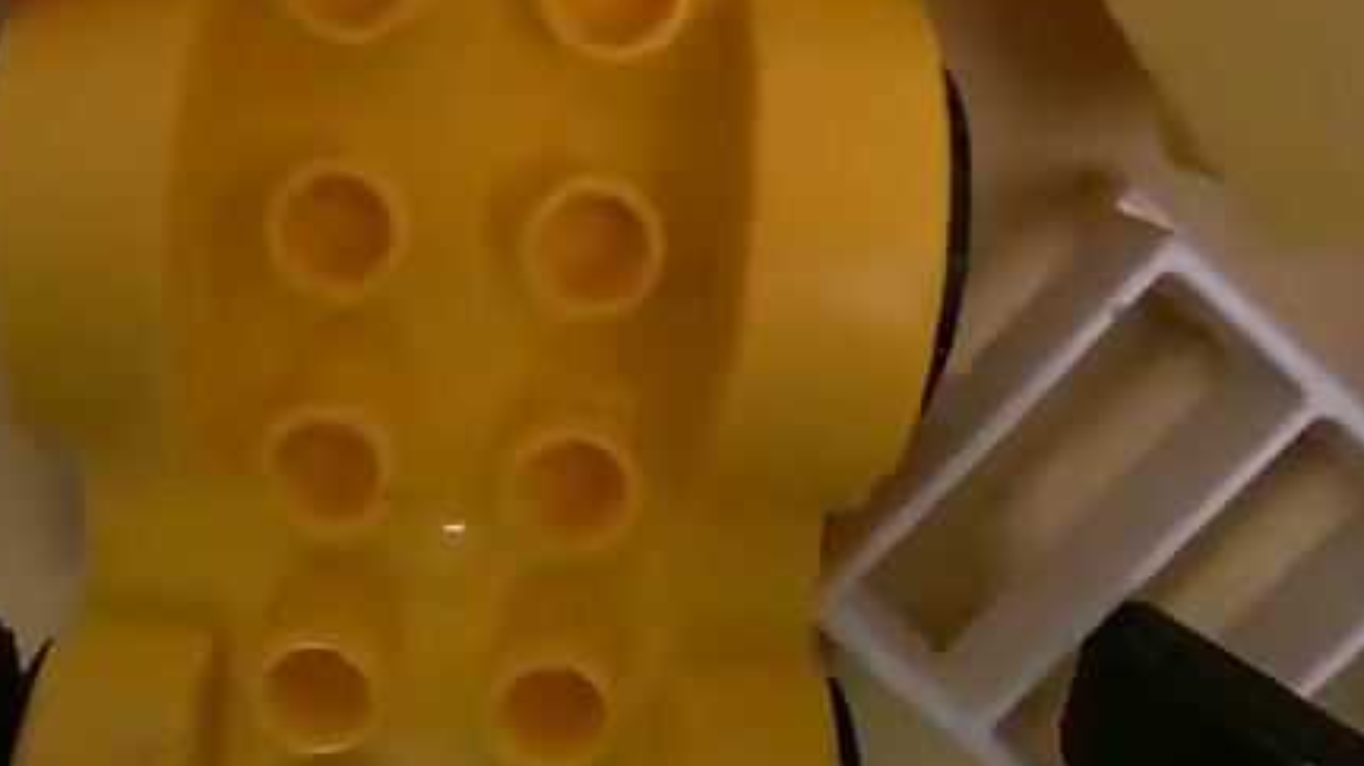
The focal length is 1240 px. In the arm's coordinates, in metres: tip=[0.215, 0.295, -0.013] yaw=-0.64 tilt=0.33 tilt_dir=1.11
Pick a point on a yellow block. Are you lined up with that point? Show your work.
Yellow block: at (463, 219)
Where the gripper would land: (549, 682)
Error right in the picture ≈ -0.004 m
Error up in the picture ≈ 0.037 m
Picture right, in the arm's axes = (cos(yaw), sin(yaw)) = (cos(-0.64), sin(-0.64)) = (0.802, -0.597)
Picture up, in the arm's axes = (-sin(yaw), cos(yaw)) = (0.597, 0.802)
Move = error right · picture right + error up · picture up = -0.004 · (0.802, -0.597) + 0.037 · (0.597, 0.802) = (0.019, 0.032) m
New position = tip + move = (0.215, 0.295) + (0.019, 0.032) = (0.234, 0.327) m
Length of the move = √(0.019² + 0.032²) = 0.037 m
Lined up (within 0.02 m)? 0.037 ≥ 0.02, so no
